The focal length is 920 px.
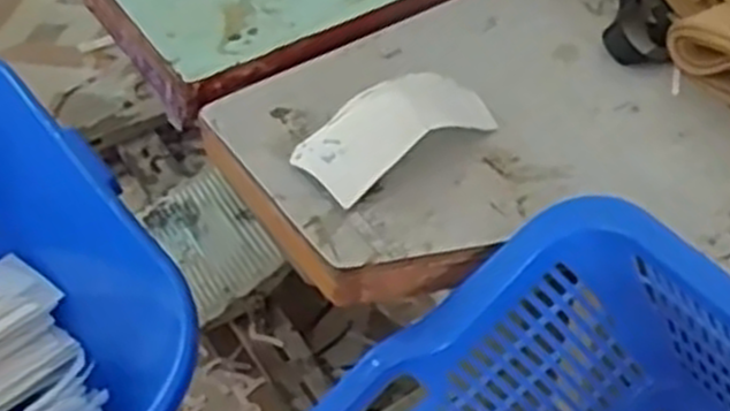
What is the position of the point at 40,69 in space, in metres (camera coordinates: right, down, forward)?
(-0.629, -0.265, 1.798)

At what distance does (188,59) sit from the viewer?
660 mm

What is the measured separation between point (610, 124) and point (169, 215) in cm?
95.6

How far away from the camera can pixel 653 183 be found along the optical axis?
0.56m

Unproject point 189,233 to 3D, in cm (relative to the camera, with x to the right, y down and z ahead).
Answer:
(-26.6, 4.1, 141.9)

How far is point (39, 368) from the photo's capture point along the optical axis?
2.526 feet

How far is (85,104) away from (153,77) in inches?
45.09

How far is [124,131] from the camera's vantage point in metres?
1.60

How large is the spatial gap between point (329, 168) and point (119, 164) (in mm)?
1098

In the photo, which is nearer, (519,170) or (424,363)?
(424,363)

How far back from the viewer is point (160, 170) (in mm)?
1545

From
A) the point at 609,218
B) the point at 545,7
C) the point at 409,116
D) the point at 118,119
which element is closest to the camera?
the point at 609,218

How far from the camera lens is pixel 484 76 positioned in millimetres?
637

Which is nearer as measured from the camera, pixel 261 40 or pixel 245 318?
pixel 261 40

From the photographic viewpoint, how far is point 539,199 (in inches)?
22.00

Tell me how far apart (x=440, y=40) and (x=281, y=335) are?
2.473ft

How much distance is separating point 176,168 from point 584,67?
3.403ft

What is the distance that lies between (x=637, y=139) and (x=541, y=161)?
6.8 cm

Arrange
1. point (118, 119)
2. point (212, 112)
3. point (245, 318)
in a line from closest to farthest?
point (212, 112)
point (245, 318)
point (118, 119)

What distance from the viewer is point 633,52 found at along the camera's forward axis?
63.9 centimetres

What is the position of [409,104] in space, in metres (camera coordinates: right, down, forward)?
(0.027, -0.062, 0.560)

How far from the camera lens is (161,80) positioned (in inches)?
26.33

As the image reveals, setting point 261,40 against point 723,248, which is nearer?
point 723,248
